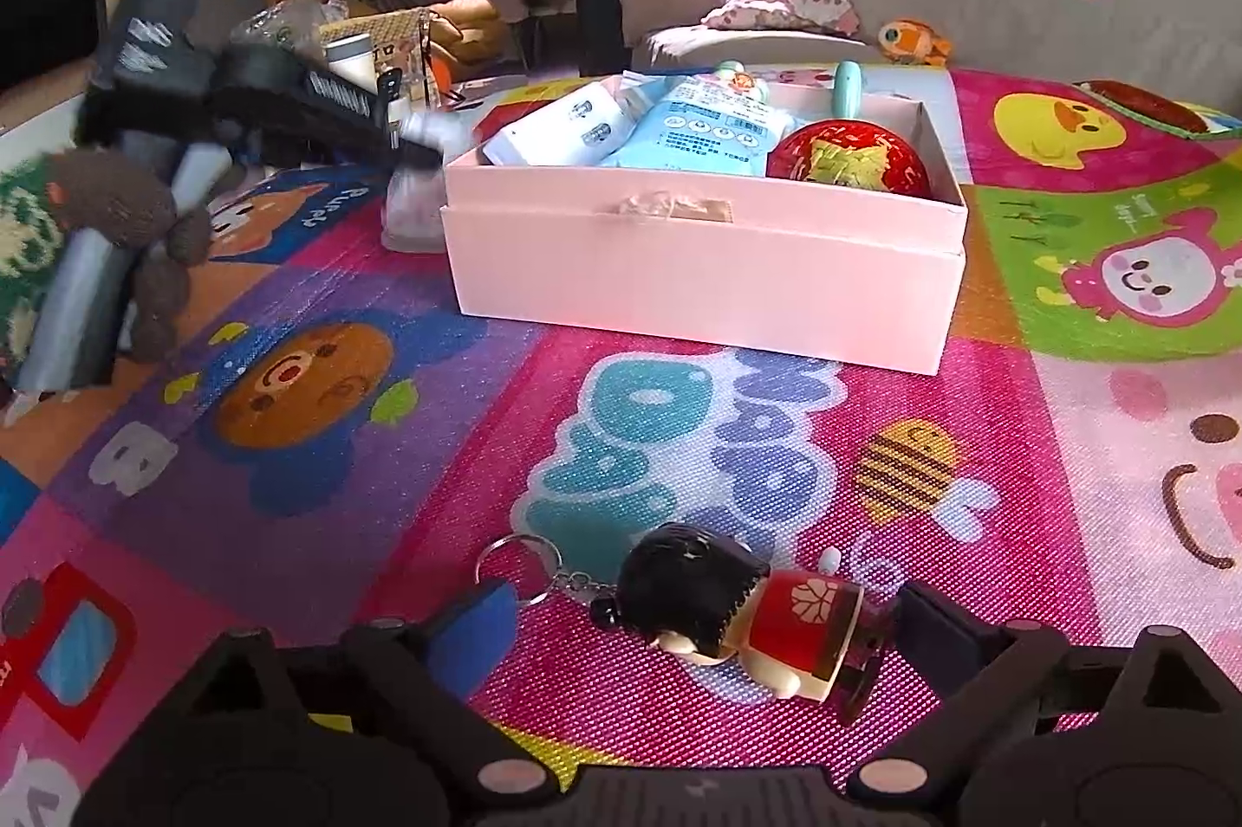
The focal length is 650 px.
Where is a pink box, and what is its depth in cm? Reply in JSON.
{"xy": [835, 273], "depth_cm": 21.4}
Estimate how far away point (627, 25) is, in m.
1.854
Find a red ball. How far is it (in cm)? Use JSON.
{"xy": [898, 171], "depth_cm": 25.7}
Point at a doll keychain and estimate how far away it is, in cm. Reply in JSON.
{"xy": [695, 593], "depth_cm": 13.0}
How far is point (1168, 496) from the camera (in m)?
0.180
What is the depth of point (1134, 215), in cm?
31.7
